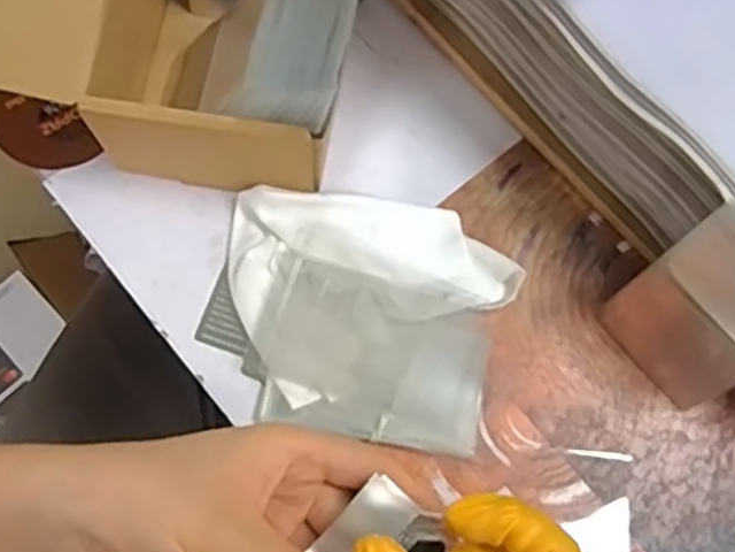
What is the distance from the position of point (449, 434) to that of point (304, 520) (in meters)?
0.072

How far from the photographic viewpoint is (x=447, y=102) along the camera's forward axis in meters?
0.387

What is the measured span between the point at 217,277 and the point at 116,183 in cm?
6.7

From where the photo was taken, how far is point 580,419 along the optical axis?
34.0cm

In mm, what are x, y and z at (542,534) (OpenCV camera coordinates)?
(59, 87, 255)

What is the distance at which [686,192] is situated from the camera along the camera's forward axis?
0.312 m

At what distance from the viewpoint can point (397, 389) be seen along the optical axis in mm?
332

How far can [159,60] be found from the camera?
0.391 meters

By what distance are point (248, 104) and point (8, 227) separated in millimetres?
779

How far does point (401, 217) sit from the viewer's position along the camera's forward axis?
1.168ft

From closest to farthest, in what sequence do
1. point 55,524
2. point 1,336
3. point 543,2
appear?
point 55,524 → point 543,2 → point 1,336

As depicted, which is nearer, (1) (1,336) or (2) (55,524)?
(2) (55,524)

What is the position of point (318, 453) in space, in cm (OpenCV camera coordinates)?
(-1.9, 7.0, 29.8)

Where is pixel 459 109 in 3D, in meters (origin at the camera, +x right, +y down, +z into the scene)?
(0.045, -0.080, 0.385)

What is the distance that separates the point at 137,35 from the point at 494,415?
23.7 centimetres

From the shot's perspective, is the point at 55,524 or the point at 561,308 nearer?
the point at 55,524

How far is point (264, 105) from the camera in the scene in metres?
0.298

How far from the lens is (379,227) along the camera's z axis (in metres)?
0.352

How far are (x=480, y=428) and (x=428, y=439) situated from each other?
2.4 cm

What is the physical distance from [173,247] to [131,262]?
2.0 centimetres

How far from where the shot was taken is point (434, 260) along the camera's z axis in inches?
13.78

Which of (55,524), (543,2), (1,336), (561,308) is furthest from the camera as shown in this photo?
(1,336)
